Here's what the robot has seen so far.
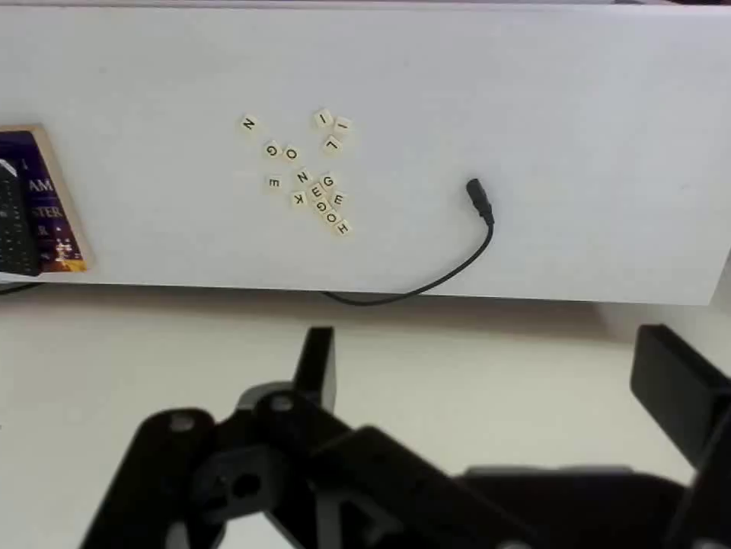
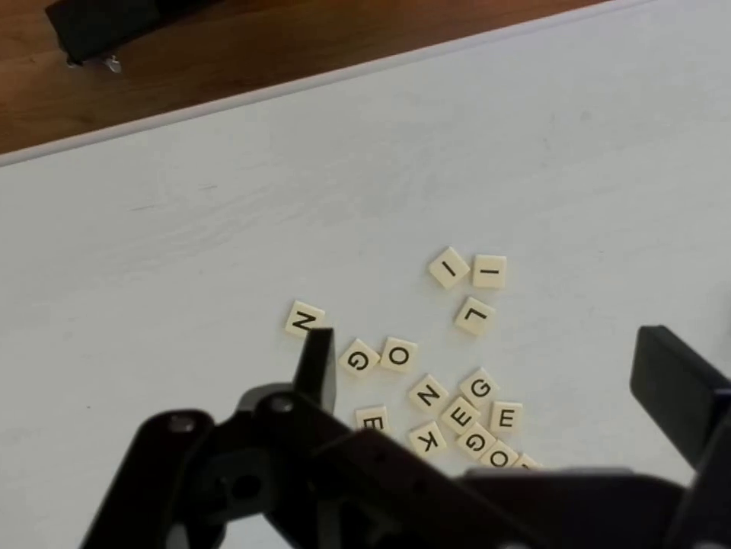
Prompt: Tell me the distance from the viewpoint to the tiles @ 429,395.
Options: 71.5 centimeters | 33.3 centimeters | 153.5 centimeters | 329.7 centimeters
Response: 33.3 centimeters

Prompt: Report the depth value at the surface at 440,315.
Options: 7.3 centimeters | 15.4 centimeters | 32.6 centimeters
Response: 32.6 centimeters

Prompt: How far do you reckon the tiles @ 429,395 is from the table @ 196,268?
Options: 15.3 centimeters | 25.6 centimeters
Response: 15.3 centimeters

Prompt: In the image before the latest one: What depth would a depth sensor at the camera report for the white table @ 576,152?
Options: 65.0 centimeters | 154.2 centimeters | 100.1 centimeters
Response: 65.0 centimeters

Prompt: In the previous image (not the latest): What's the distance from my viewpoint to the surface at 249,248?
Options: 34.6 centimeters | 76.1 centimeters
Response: 76.1 centimeters

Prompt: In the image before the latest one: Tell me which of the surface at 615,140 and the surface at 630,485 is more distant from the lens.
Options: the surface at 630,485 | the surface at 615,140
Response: the surface at 615,140

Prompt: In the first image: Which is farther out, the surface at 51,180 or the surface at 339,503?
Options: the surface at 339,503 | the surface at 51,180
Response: the surface at 51,180

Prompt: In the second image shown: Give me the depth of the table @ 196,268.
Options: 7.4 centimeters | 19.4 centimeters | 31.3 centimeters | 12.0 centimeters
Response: 31.3 centimeters

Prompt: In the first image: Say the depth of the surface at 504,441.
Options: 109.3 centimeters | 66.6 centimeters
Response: 66.6 centimeters

